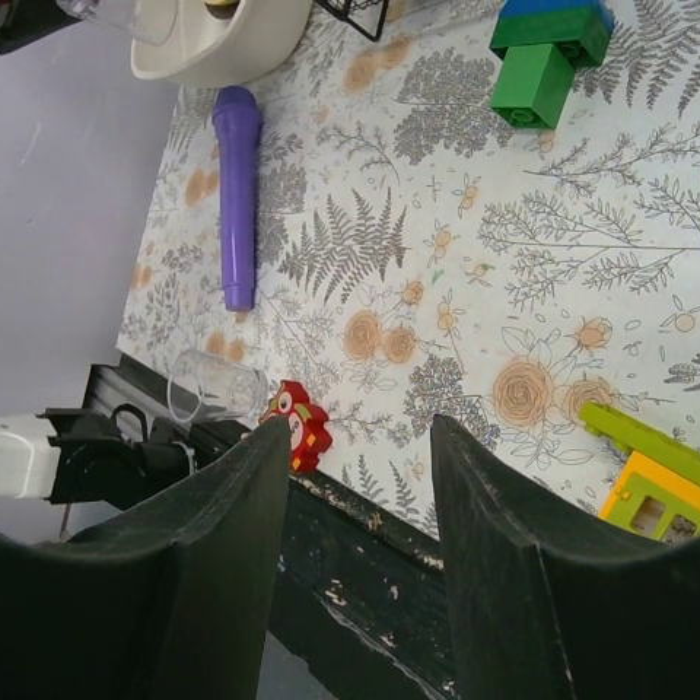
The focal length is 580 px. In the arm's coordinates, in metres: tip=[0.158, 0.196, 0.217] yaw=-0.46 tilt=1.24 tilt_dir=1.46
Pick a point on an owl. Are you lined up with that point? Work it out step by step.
Owl: pixel (311, 438)
Where the gripper would land, going straight down: (623, 455)
Gap right in the image ≈ -0.240 m
Gap up in the image ≈ 0.022 m
Image right, in the arm's axes = (cos(yaw), sin(yaw)) = (cos(-0.46), sin(-0.46)) = (0.896, -0.444)
Image up, in the arm's axes = (-sin(yaw), cos(yaw)) = (0.444, 0.896)
Move = gap right × image right + gap up × image up = -0.240 × (0.896, -0.444) + 0.022 × (0.444, 0.896) = (-0.205, 0.126) m
Target = tip + move = (0.158, 0.196) + (-0.205, 0.126) = (-0.047, 0.322) m
Distance to move = √((-0.205)² + 0.126²) = 0.241 m
Lined up (within 0.02 m)? 0.241 ≥ 0.02, so no
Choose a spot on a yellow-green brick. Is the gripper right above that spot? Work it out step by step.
Yellow-green brick: pixel (534, 80)
Where the gripper would land, going straight down: (623, 455)
Gap right in the image ≈ -0.029 m
Gap up in the image ≈ 0.218 m
Image right, in the arm's axes = (cos(yaw), sin(yaw)) = (cos(-0.46), sin(-0.46)) = (0.896, -0.444)
Image up, in the arm's axes = (-sin(yaw), cos(yaw)) = (0.444, 0.896)
Move = gap right × image right + gap up × image up = -0.029 × (0.896, -0.444) + 0.218 × (0.444, 0.896) = (0.071, 0.208) m
Target = tip + move = (0.158, 0.196) + (0.071, 0.208) = (0.229, 0.404) m
Distance to move = √(0.071² + 0.208²) = 0.220 m
Lined up (within 0.02 m)? 0.220 ≥ 0.02, so no
